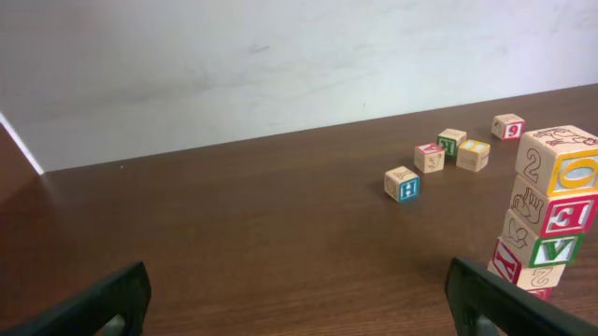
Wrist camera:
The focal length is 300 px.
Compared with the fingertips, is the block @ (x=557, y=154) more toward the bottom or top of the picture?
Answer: Top.
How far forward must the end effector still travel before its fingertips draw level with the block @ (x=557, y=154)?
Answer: Around 0.082m.
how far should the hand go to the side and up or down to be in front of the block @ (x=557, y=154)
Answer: 0.143m to the right, then 0.006m up.
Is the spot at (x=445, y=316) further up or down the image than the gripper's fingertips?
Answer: Down.
